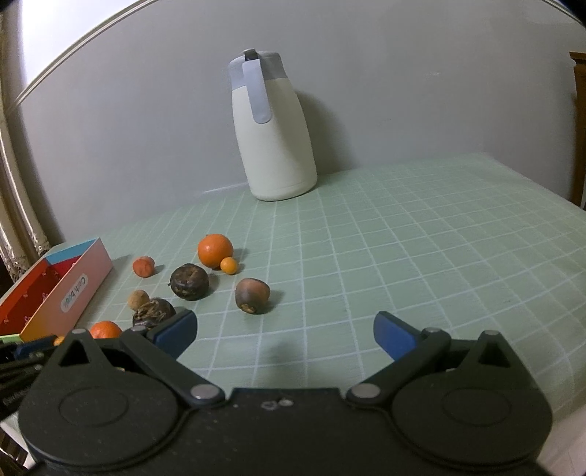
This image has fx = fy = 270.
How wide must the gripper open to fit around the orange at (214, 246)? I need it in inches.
1.7 in
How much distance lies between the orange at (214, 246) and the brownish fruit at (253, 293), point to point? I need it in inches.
4.0 in
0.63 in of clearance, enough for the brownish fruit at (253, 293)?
no
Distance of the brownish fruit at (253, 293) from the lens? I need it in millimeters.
231 mm
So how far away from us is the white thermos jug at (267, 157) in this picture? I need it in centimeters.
44.0 cm
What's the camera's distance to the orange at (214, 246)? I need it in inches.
12.1 in
